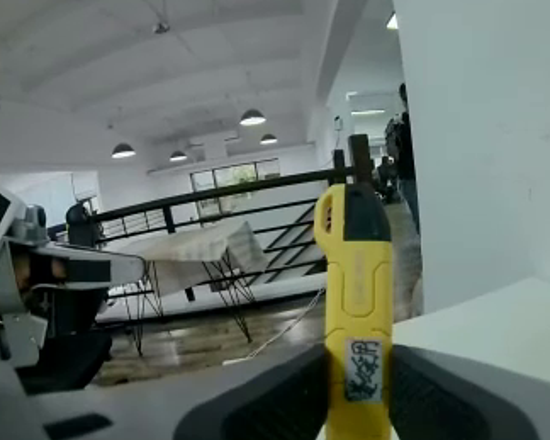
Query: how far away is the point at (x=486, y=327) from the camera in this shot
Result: 28.3 cm from the camera.
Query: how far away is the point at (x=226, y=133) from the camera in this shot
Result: 585.4 cm from the camera.
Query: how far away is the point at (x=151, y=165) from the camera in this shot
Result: 630.4 cm from the camera.
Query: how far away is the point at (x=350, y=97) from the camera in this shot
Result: 445.4 cm from the camera.
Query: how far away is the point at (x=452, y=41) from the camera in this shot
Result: 47.7 cm from the camera.
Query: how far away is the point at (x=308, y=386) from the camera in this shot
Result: 8.7 cm from the camera.
